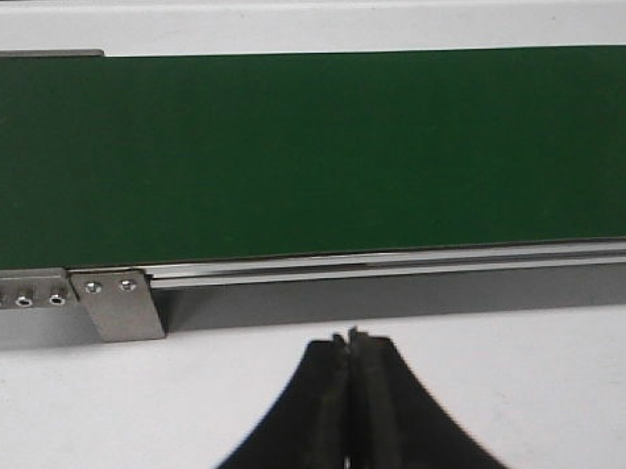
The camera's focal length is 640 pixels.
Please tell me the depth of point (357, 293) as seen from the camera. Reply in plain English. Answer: Depth: 15.2 in.
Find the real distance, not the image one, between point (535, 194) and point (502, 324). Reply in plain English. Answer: Somewhere around 3.2 in.
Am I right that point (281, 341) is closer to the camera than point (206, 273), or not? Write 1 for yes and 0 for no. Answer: 0
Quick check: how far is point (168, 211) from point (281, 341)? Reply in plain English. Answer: ~3.9 in
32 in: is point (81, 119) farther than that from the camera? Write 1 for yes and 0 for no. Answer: 0
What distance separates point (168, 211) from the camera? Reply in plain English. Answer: Point (168, 211) sits about 13.0 in away.
